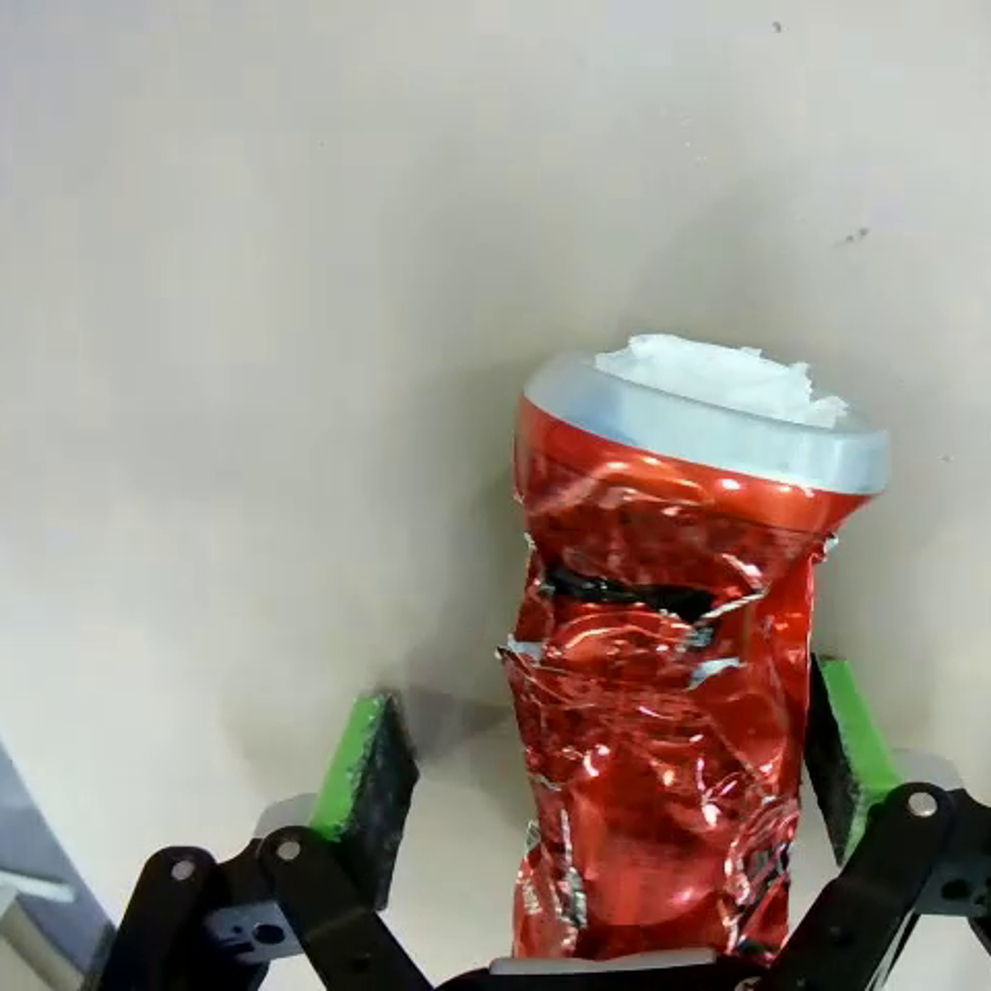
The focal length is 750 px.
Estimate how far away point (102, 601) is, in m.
0.143
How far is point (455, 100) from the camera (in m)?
0.108
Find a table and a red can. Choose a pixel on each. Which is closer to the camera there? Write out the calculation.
Table: pixel (224, 310), depth ≈ 12.1 cm
Red can: pixel (669, 684), depth ≈ 9.3 cm
Depths: 9.3 < 12.1
Closer: red can
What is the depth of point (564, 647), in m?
0.093
